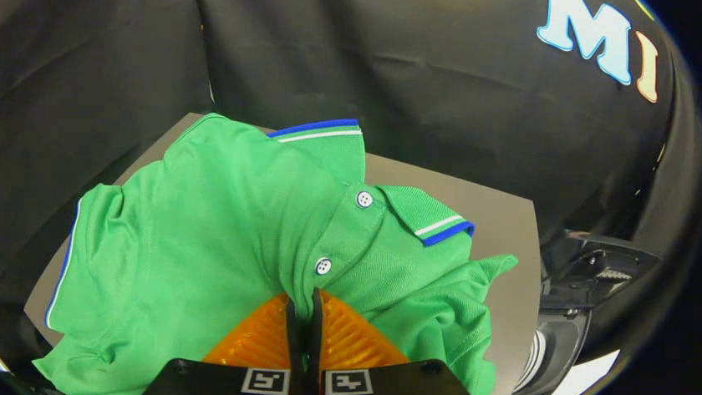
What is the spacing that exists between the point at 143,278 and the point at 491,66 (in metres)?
0.756

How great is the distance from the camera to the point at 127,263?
0.430ft

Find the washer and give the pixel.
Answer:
(572, 312)

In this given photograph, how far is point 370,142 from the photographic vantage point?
2.501 ft

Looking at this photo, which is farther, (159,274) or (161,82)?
(161,82)

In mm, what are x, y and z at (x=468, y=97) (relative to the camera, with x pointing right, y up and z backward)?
(311, 284, -598)

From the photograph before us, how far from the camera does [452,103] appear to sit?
2.039 ft

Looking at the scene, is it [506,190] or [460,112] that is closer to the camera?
[460,112]

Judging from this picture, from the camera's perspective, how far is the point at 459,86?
58.1cm

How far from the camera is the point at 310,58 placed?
56.8 cm

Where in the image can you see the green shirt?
(205, 245)

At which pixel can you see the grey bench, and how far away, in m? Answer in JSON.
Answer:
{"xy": [497, 212], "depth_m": 0.210}

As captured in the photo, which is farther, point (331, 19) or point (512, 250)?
point (331, 19)

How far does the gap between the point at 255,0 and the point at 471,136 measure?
27.05 inches

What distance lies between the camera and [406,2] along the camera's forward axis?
0.432 m

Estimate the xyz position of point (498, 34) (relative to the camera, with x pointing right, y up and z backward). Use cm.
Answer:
(37.6, 42.7, -44.6)

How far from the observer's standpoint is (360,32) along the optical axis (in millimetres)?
509

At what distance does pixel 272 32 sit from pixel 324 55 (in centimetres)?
14.5

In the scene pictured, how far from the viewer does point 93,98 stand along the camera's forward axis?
291 millimetres

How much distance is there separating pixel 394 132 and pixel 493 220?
56.6 centimetres
